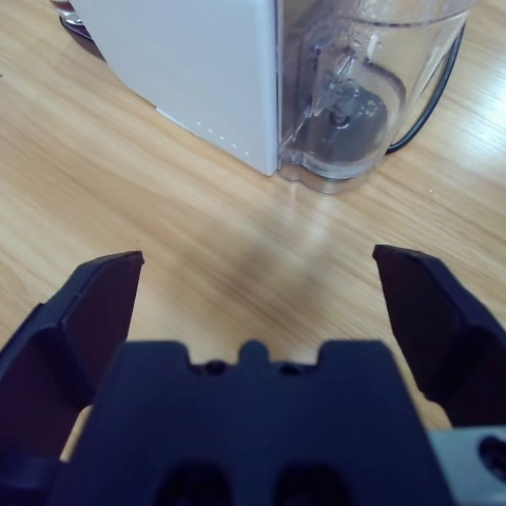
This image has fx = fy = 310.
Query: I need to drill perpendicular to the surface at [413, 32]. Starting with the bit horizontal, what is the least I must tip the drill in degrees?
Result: 7 deg
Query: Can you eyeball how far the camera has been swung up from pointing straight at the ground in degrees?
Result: 16 deg
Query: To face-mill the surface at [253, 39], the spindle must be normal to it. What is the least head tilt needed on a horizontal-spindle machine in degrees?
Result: 1 deg
